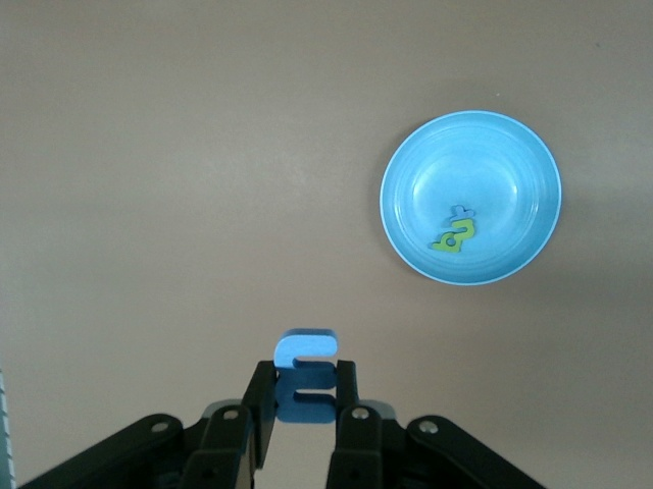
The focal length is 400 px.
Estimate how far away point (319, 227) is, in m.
0.51
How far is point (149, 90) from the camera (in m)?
0.52
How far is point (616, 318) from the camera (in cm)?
46.8
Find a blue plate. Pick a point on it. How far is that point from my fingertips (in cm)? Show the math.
Where the fingertips would meet: at (304, 398), depth ≈ 16.4 cm
Blue plate: at (500, 163), depth ≈ 46.0 cm
Ahead = object depth - fingertip depth = 46.0 - 16.4 = 29.6 cm
Right of the fingertips ≈ 21.0 cm
Down from the fingertips ≈ -16.2 cm
Total distance = √(ahead² + right² + down²) = √(29.6² + 21.0² + (-16.2)²) = 39.7 cm
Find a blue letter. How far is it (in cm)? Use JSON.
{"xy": [306, 377], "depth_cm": 14.5}
